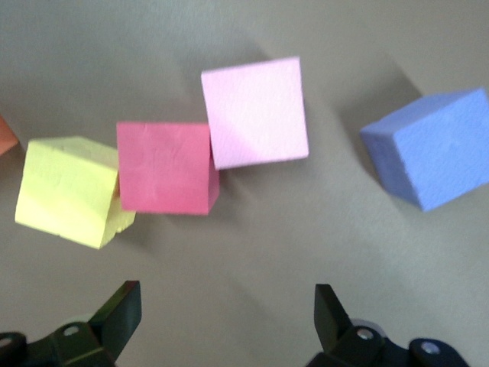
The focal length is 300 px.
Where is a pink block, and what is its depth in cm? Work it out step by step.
Pixel: (169, 175)
Edge pixels: (119, 168), (214, 168)
Span in the image = 214 − 119 = 95 px
Actual span ≈ 6.2 cm
Distance = focal length × actual span ÷ span in the image = 300 × 6.2 ÷ 95 = 19.6 cm
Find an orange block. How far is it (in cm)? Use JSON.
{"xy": [9, 141], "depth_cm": 24.5}
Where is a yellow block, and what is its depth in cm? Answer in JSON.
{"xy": [69, 196], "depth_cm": 19.9}
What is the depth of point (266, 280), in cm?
27.3
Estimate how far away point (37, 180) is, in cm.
19.8
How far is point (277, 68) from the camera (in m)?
0.18
